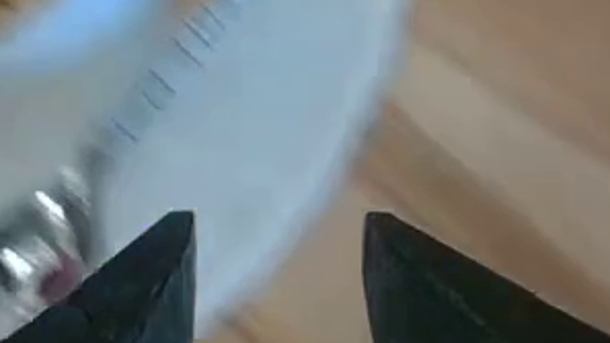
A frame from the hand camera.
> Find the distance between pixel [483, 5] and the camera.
189 millimetres
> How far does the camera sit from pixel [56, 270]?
207 millimetres
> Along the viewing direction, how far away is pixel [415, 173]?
192 millimetres
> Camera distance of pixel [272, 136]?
200 millimetres
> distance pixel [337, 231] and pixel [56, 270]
90 millimetres
